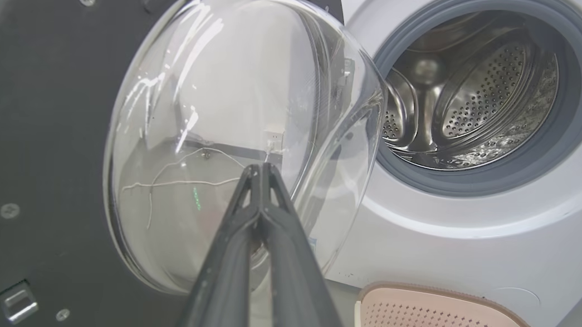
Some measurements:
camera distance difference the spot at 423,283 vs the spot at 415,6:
21.6 centimeters
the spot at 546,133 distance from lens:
48.0 centimeters
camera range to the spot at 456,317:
56.8 centimeters
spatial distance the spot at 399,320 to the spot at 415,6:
58.8 centimeters
